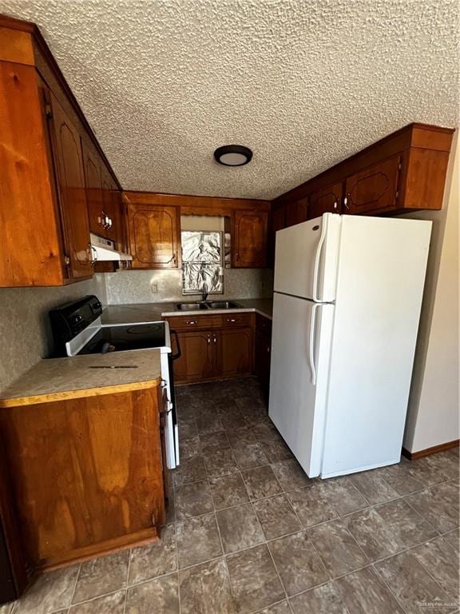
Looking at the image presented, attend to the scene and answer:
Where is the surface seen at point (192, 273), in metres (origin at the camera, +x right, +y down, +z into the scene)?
(-0.50, -0.46, 3.43)

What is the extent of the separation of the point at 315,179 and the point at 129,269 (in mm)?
2250

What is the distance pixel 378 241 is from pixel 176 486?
2.03m

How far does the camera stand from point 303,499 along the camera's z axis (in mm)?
1615

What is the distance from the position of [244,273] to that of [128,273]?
156 centimetres

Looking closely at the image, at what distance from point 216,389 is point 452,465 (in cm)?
212

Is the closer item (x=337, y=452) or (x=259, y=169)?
(x=337, y=452)

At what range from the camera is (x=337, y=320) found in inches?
61.1

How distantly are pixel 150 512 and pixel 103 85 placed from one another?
209 cm

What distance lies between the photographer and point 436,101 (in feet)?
4.22

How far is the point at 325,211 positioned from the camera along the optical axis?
2.30 meters

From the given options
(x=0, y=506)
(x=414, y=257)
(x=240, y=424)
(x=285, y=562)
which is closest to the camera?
(x=0, y=506)

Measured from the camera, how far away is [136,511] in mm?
1312

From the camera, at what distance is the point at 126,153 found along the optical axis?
187 centimetres

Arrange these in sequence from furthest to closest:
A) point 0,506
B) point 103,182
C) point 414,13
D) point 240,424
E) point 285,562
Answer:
1. point 240,424
2. point 103,182
3. point 285,562
4. point 0,506
5. point 414,13

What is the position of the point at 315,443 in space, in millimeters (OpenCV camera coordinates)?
(565, 897, 1679)

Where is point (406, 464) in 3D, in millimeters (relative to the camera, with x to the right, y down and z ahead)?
(1316, 1178, 1904)

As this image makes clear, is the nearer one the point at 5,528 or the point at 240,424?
the point at 5,528

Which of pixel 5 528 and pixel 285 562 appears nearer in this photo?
pixel 5 528

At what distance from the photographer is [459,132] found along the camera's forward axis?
156cm

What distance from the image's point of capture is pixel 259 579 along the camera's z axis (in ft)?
3.94

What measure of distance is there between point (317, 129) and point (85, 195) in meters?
1.40

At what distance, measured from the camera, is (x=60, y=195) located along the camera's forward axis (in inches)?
40.2
